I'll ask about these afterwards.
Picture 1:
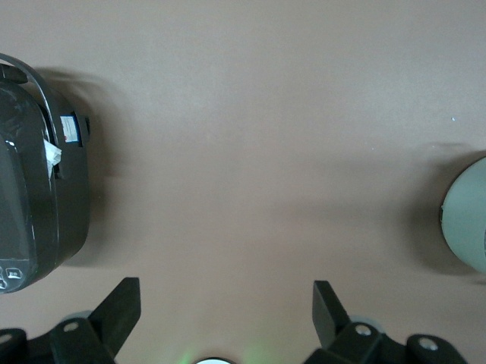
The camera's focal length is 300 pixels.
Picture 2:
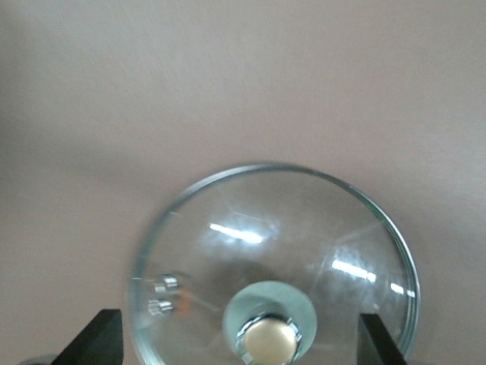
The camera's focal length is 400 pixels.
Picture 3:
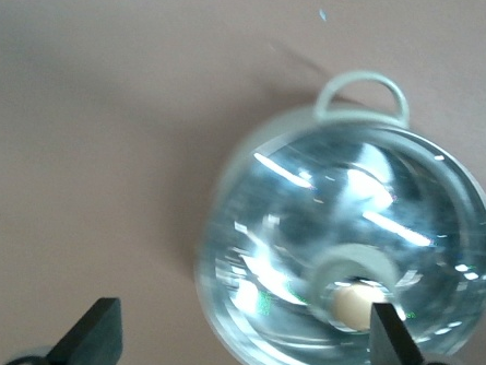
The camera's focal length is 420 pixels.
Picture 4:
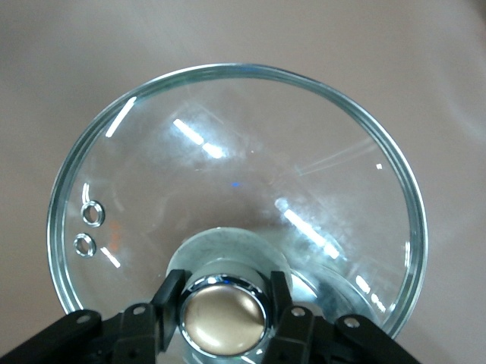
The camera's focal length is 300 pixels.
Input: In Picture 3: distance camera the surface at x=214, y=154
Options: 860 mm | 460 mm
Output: 460 mm
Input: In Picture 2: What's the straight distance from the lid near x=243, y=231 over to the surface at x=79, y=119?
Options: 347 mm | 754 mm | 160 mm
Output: 160 mm
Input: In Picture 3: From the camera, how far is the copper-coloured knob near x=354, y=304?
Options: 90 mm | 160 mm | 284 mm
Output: 284 mm
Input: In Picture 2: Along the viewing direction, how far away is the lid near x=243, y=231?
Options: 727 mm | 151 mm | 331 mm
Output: 331 mm
